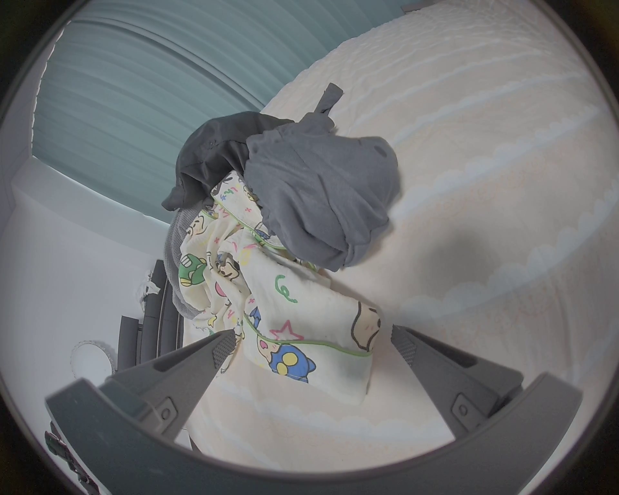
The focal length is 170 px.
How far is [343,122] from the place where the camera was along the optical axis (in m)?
0.20

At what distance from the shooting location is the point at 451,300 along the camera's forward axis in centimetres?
7.3

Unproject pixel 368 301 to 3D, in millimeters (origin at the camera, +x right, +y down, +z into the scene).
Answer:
(40, 36, 105)

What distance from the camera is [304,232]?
91 mm

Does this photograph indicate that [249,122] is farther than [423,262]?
Yes

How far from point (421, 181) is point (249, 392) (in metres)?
0.26

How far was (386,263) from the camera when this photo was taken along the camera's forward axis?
0.349ft

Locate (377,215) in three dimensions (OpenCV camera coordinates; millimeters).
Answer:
(37, -17, 86)

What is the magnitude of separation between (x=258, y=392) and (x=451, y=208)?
9.12 inches

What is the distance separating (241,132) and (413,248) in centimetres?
24.3

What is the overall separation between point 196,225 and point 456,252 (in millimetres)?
271

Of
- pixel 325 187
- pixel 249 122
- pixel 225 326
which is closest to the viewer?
pixel 325 187

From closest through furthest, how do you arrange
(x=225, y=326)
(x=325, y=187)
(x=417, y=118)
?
(x=325, y=187) → (x=417, y=118) → (x=225, y=326)

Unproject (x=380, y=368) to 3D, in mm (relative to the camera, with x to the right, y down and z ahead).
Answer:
(44, 74, 83)

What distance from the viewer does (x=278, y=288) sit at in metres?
0.11

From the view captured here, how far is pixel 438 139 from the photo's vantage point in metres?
0.10

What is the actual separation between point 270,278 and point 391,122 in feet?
0.64

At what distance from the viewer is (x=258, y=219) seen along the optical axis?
17.2 cm

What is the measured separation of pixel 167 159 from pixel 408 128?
1759mm

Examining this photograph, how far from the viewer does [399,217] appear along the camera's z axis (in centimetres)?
11.0

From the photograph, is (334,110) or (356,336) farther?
(334,110)

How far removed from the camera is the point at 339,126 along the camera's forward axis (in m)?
0.20
